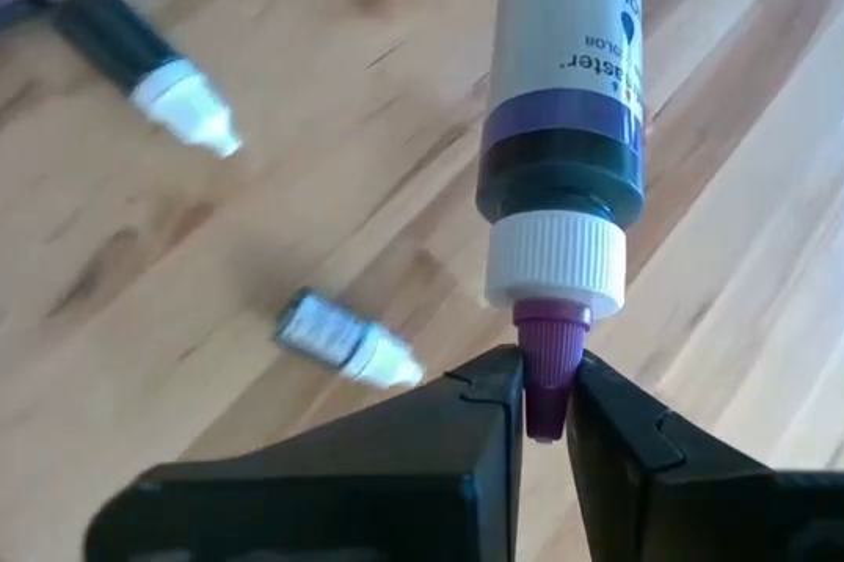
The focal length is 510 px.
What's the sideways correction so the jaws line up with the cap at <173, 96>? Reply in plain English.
From here, 9.6 centimetres left.

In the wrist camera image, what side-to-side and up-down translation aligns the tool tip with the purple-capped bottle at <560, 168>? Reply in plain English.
0.1 centimetres right and 4.2 centimetres up to line up with the purple-capped bottle at <560, 168>.

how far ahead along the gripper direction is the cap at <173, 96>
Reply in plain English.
About 4.4 centimetres along the axis.

